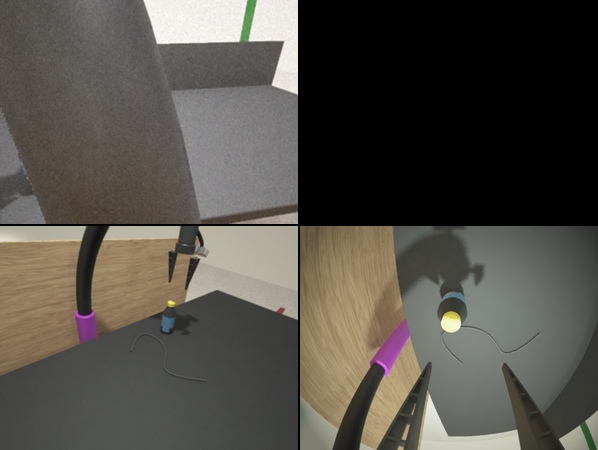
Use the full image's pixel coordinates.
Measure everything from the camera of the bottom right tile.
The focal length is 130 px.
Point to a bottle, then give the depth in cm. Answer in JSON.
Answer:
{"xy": [452, 308], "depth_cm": 20.4}

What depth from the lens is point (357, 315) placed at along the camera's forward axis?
423 mm

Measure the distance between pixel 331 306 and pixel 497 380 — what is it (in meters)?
0.665

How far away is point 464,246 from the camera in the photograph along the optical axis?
24.2 centimetres

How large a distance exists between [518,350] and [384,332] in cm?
64.1

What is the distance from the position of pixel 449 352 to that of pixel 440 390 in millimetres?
224

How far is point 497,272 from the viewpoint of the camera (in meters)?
0.268

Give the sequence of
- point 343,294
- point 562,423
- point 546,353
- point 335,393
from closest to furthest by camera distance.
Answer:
1. point 335,393
2. point 343,294
3. point 546,353
4. point 562,423

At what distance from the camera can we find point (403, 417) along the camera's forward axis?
0.075m

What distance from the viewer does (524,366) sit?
42.0 centimetres

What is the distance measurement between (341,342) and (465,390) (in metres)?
0.519

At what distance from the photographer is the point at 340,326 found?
1.093 ft

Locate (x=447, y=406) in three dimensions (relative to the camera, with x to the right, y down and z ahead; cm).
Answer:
(-1.0, 35.4, 59.2)

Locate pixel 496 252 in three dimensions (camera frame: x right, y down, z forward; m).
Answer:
(0.109, -0.204, 0.241)

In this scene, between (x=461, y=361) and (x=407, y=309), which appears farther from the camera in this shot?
(x=461, y=361)

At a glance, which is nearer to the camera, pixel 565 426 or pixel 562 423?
pixel 565 426

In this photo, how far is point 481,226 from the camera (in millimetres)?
210

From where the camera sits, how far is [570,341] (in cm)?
34.8
